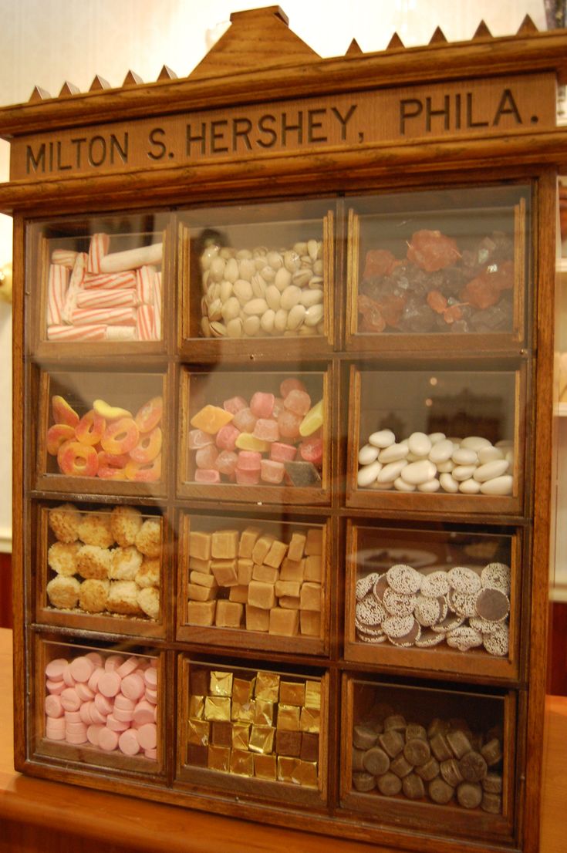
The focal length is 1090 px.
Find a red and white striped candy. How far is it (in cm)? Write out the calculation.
Position in the image: (104, 316)
Opposite edges: (71, 316), (135, 316)
Apparent size = 135 - 71 = 64 px
Actual size ~ 4.9 cm
Distance = focal length * actual size / apparent size = 1090 * 4.9 / 64 = 83.5 cm
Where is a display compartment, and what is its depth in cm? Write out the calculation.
Position in the image: (438, 271)
Opposite edges: (348, 292), (528, 248)
Apparent size = sqrt((528 - 348)**2 + (292 - 248)**2) = 185 px
Actual size ~ 13.0 cm
Distance = focal length * actual size / apparent size = 1090 * 13.0 / 185 = 76.6 cm
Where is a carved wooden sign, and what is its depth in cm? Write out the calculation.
Position in the image: (291, 125)
Opposite edges: (15, 159), (551, 99)
Apparent size = sqrt((551 - 15)**2 + (159 - 99)**2) = 539 px
Actual size ~ 37.4 cm
Distance = focal length * actual size / apparent size = 1090 * 37.4 / 539 = 75.6 cm
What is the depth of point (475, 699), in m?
0.762
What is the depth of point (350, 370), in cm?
77.0
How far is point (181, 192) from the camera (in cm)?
78.8
